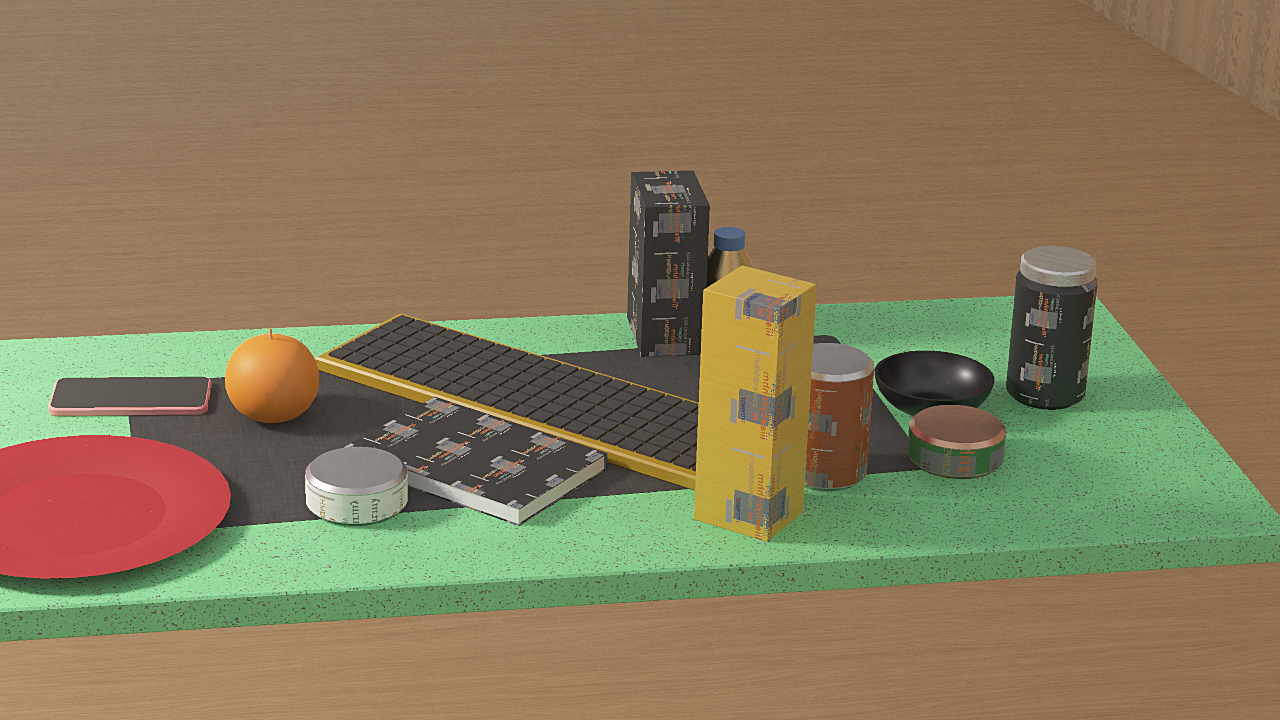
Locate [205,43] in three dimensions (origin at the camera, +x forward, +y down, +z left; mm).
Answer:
(5728, -697, 957)

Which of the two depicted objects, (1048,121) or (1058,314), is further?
(1048,121)

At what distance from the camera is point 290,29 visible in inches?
229.82

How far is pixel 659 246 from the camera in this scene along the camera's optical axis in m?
2.43

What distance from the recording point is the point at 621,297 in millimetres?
4500

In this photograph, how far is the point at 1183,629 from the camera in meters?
3.52

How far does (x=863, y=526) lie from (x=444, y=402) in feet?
1.34

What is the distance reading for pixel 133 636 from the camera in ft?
11.23

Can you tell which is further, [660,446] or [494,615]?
[494,615]

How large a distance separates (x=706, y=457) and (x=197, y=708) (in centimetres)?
132.4

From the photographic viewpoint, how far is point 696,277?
2.45m

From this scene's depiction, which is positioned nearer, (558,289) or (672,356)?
(672,356)

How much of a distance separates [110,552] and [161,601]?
0.265 feet

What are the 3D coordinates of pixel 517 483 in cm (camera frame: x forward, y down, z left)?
(219.5, 10.4, 10.3)

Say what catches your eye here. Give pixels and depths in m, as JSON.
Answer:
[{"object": "box", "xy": [754, 401], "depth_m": 2.105}]

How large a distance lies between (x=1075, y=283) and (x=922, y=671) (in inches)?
45.65

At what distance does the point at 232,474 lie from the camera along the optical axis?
2.23 metres

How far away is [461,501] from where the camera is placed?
7.190 feet
